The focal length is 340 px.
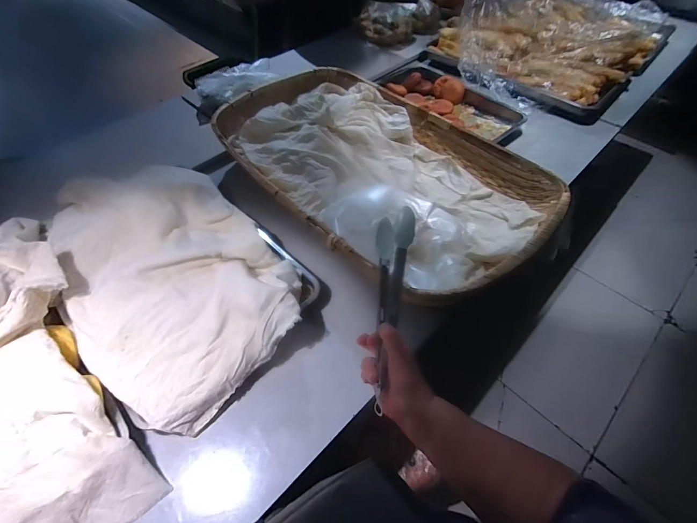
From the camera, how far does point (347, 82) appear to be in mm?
1115

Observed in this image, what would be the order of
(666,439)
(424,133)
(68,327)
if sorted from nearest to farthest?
(68,327), (424,133), (666,439)

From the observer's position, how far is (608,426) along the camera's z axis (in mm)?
1475

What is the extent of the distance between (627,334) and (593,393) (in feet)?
1.15

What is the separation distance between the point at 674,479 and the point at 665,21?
192.1 centimetres

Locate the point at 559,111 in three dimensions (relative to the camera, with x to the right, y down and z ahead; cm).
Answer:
(72.2, -51.2, 115.3)

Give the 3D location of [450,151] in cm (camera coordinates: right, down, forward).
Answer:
(29.7, -32.0, 97.7)

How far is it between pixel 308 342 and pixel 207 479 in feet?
0.92

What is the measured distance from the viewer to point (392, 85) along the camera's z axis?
1218 millimetres

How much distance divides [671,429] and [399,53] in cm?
196.0

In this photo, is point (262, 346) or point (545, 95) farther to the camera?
point (545, 95)

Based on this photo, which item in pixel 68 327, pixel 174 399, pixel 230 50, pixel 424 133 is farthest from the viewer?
pixel 230 50

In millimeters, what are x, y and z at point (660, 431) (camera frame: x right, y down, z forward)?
(1301, 709, 1405)

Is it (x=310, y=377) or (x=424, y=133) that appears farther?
(x=424, y=133)

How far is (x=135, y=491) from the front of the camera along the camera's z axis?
52.8 cm

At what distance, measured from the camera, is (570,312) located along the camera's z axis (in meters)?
1.82

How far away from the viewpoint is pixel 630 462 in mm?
1365

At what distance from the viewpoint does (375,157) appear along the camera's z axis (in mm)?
965

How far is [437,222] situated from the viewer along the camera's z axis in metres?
0.84

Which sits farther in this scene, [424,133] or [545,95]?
[545,95]

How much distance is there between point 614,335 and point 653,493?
67.7 cm

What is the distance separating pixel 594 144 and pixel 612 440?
4.055ft

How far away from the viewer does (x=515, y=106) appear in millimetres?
1193
